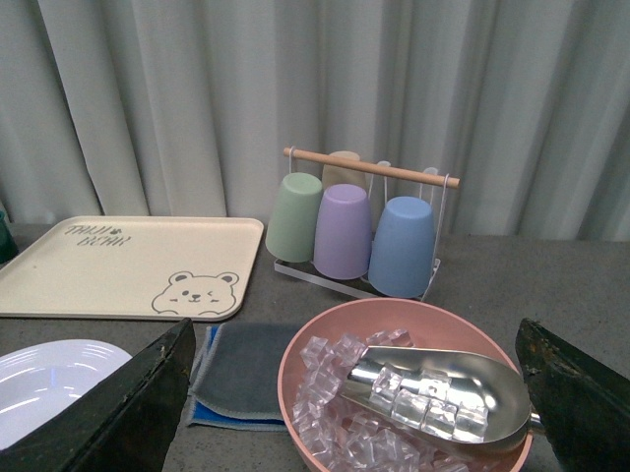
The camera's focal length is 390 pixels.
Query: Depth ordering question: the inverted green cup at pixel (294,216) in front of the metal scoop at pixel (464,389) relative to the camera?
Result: No
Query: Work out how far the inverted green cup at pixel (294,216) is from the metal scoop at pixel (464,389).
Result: 28.6 cm
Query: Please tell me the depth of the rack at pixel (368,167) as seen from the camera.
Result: 52.7 cm
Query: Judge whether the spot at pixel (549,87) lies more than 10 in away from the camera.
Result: Yes
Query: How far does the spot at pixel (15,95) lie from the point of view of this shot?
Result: 61.4 cm
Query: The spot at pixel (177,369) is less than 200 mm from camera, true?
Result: Yes
